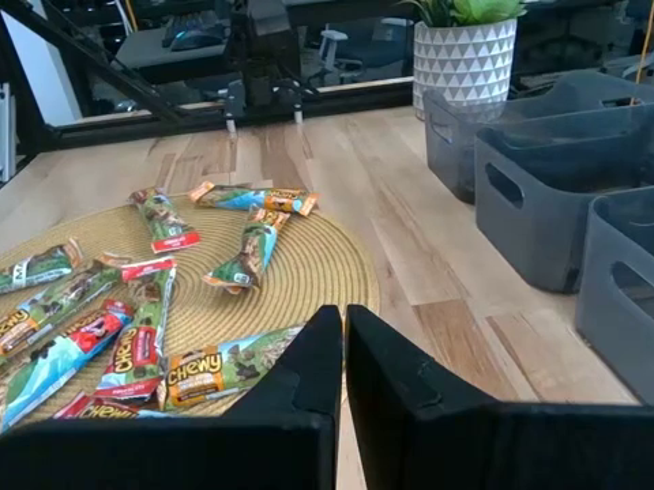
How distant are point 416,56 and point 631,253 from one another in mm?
469

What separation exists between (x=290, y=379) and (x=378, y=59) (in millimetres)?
3293

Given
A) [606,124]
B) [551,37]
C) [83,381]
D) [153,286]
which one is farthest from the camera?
[551,37]

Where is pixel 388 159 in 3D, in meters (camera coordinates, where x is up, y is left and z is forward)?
(0.103, -0.074, 0.542)

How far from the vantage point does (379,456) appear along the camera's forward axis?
0.07 metres

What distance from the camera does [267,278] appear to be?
0.35 meters

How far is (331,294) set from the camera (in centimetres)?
32.6

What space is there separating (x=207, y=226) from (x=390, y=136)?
30.1cm

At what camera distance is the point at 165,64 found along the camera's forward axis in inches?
38.72

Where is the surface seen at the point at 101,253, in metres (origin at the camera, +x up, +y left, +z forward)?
(-0.008, 0.209, 0.396)

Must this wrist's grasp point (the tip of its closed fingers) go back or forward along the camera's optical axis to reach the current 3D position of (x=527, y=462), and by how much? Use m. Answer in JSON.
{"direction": "back", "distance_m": 0.073}

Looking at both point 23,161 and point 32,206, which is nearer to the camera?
point 32,206

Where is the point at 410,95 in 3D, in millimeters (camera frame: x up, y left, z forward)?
(242, -134, 728)

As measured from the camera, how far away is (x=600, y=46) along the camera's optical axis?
3.64m

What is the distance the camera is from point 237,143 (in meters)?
0.64

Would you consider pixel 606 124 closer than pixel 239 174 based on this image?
Yes

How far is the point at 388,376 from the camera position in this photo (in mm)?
68

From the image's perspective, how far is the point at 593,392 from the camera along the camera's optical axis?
24.5 cm

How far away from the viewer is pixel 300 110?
695 millimetres

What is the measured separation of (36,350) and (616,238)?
1.135 ft

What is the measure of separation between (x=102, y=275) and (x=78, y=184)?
267mm

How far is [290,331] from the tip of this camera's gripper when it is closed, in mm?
170

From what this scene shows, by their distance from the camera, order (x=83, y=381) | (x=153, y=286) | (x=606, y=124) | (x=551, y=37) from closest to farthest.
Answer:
1. (x=83, y=381)
2. (x=153, y=286)
3. (x=606, y=124)
4. (x=551, y=37)

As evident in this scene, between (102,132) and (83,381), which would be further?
(102,132)

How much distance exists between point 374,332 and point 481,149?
30.2cm

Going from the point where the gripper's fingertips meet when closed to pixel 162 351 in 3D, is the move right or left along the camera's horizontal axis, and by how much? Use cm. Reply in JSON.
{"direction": "left", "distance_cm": 11.0}

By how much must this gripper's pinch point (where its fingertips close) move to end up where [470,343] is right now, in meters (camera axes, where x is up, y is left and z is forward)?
(-0.042, -0.085, 0.171)
